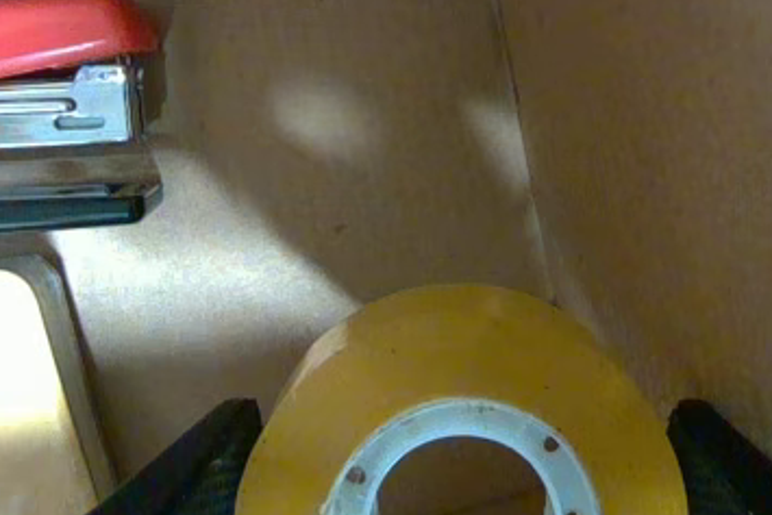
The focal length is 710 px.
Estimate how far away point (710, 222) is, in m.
0.082
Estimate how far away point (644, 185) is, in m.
0.097
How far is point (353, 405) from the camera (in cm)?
7.7
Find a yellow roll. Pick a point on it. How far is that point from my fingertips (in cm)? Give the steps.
Where the fingertips would meet: pixel (450, 441), depth ~ 9.5 cm
Yellow roll: pixel (459, 361), depth ~ 7.9 cm
Ahead = object depth - fingertip depth = 7.9 - 9.5 = -1.6 cm
Right of the fingertips ~ 0.1 cm
Down from the fingertips ~ -1.5 cm
Distance = sqrt(ahead**2 + right**2 + down**2) = sqrt((-1.6)**2 + 0.1**2 + (-1.5)**2) = 2.2 cm
